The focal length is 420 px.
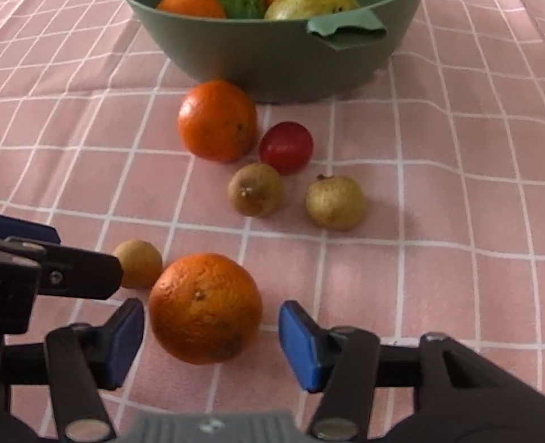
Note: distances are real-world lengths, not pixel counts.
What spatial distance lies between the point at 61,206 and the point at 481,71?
11.32 inches

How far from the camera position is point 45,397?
172 millimetres

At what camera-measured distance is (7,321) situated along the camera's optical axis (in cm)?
8.8

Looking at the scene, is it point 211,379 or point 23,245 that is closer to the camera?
point 23,245

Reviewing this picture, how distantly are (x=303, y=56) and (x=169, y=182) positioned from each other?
0.100m

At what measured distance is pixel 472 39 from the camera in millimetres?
274

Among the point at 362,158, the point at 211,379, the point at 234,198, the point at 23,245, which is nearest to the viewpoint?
the point at 23,245

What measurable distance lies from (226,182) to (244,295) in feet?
0.268

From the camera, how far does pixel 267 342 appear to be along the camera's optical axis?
180 millimetres

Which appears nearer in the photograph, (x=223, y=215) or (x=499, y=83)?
(x=223, y=215)

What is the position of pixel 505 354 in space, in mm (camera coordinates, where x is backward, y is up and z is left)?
(-167, -61, -109)

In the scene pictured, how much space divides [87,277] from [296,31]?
131mm

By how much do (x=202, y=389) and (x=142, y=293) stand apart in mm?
55

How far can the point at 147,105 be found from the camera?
25.7 cm

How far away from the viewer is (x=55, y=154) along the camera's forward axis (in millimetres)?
244

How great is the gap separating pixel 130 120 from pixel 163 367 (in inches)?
6.16

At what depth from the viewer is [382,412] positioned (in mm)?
154

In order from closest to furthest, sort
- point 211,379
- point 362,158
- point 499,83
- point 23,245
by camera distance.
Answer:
point 23,245
point 211,379
point 362,158
point 499,83

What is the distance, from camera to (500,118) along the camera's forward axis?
23.3 centimetres

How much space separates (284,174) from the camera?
0.704 feet

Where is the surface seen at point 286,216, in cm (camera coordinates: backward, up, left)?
(-21.1, 0.2, -0.7)

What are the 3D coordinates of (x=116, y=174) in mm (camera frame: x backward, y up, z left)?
(-232, 27, 90)

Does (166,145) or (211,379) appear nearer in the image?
(211,379)
